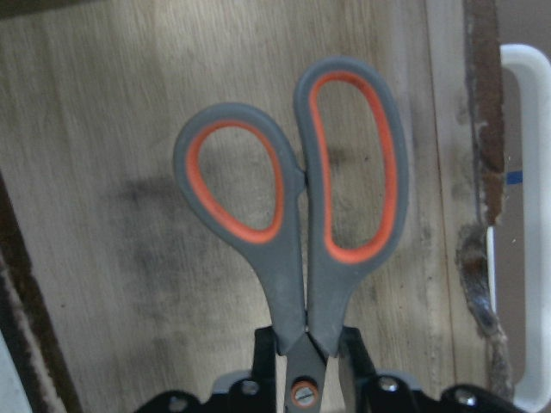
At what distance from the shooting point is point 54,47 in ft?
0.606

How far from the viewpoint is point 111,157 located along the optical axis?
0.196 m

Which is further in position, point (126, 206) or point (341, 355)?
point (126, 206)

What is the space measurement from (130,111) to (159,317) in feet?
0.356

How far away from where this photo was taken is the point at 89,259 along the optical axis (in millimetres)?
206

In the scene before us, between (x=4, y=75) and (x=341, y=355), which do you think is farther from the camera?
(x=4, y=75)

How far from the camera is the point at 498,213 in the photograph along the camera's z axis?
169 millimetres

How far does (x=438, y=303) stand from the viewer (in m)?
0.203

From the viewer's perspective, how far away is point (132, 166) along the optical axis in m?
0.197

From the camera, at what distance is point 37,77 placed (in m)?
0.188

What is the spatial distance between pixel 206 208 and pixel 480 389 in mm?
98

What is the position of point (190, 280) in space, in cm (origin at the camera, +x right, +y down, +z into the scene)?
(-4.7, 4.1, 21.0)

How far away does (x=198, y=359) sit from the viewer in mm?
221

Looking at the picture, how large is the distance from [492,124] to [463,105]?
0.048 ft

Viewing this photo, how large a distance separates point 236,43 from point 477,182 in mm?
125

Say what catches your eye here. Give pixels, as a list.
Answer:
- scissors (300, 214)

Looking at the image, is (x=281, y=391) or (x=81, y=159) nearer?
(x=281, y=391)

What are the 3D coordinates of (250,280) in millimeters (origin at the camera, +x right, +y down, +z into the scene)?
(-16, 40, 210)
